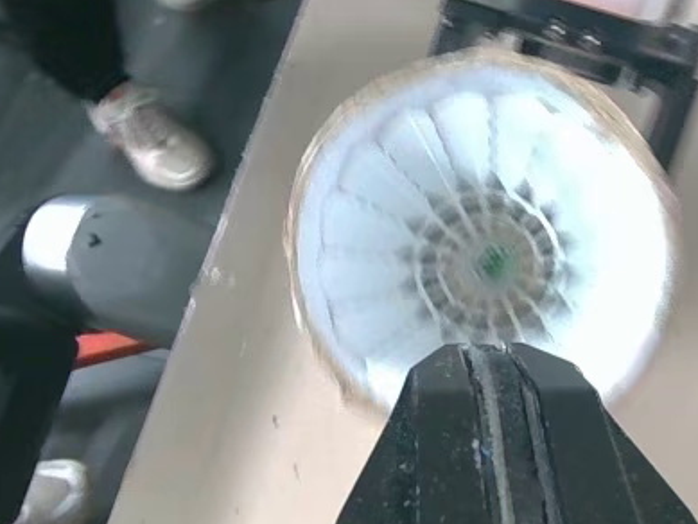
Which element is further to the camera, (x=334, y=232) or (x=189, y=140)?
(x=189, y=140)

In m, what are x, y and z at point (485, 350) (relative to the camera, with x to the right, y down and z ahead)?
(0.016, 0.010, 0.082)

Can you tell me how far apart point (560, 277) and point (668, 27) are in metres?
0.07

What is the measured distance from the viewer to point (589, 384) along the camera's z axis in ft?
0.24

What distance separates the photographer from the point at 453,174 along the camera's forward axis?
0.530ft

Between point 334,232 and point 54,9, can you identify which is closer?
point 334,232

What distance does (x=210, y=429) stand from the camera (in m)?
0.26

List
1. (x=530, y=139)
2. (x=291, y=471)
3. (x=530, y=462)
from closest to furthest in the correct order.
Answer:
(x=530, y=462), (x=530, y=139), (x=291, y=471)

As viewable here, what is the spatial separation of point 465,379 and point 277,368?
19.1 centimetres

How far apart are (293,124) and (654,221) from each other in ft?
0.61

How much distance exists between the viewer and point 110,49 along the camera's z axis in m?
1.04

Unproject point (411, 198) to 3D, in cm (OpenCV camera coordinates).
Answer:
(1.5, -1.5, 16.4)

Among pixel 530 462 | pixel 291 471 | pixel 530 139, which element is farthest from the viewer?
pixel 291 471

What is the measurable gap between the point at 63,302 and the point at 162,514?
0.688 feet

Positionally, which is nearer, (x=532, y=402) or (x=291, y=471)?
(x=532, y=402)

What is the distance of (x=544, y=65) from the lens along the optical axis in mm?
144

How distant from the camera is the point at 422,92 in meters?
0.15

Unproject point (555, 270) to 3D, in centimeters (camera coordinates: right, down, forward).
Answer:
(4.8, 0.2, 15.9)

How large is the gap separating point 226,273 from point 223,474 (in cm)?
7.6

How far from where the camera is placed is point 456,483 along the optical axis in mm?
62

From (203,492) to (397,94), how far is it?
0.16m

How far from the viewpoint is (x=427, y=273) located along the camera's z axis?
166mm

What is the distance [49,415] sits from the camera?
16.05 inches
